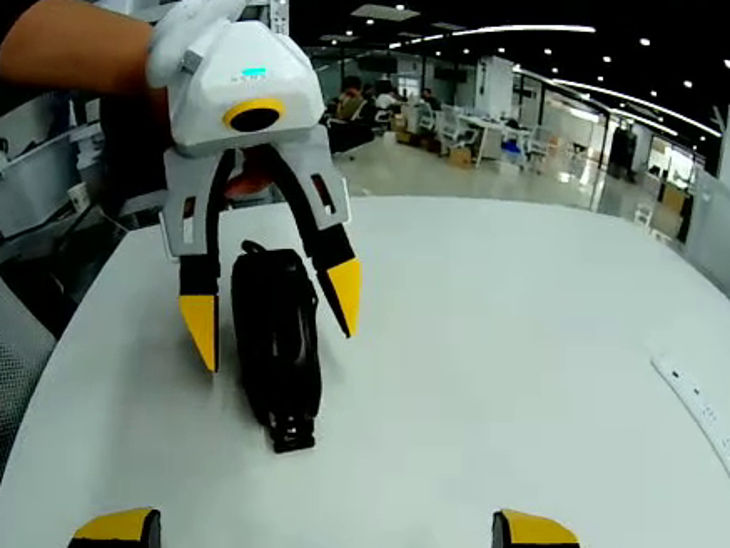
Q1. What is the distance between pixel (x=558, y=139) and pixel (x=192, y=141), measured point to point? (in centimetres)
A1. 599 cm

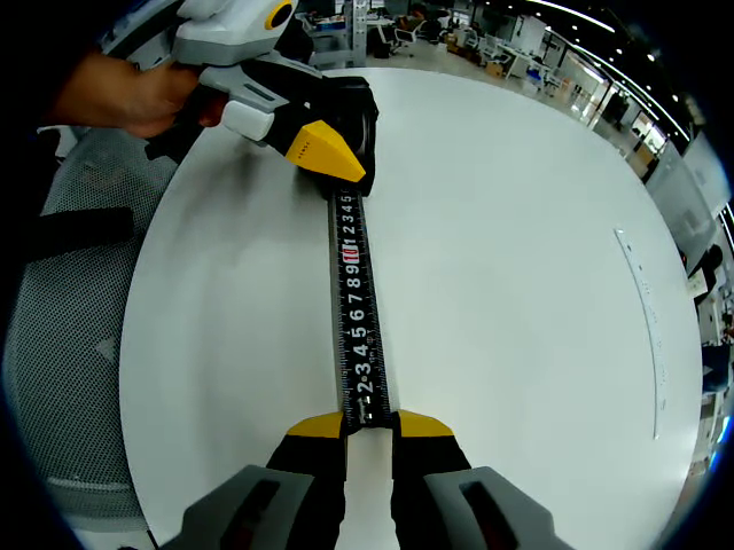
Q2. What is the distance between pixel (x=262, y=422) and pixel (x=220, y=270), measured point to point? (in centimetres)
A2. 11 cm

